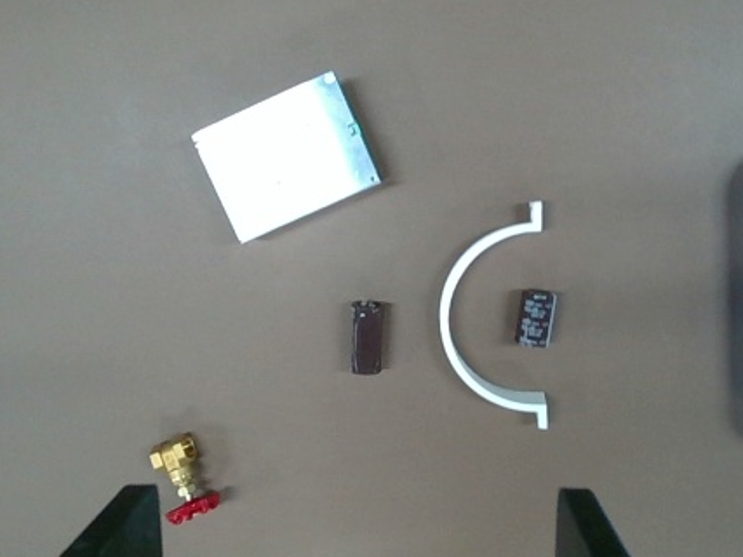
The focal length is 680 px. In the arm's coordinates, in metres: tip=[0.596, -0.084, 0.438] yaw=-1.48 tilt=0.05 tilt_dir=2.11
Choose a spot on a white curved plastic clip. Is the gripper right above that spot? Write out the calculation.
White curved plastic clip: pixel (517, 401)
Going straight down, the gripper lands at: (413, 284)
Error right in the image ≈ 0.090 m
Error up in the image ≈ -0.103 m
Image right, in the arm's axes = (cos(yaw), sin(yaw)) = (cos(-1.48), sin(-1.48)) = (0.091, -0.996)
Image up, in the arm's axes = (-sin(yaw), cos(yaw)) = (0.996, 0.091)
Move = error right · image right + error up · image up = 0.090 · (0.091, -0.996) + (-0.103) · (0.996, 0.091) = (-0.094, -0.099) m
New position = tip + move = (0.596, -0.084) + (-0.094, -0.099) = (0.502, -0.183) m
Length of the move = √((-0.094)² + (-0.099)²) = 0.137 m
Lined up (within 0.02 m)? 0.137 ≥ 0.02, so no
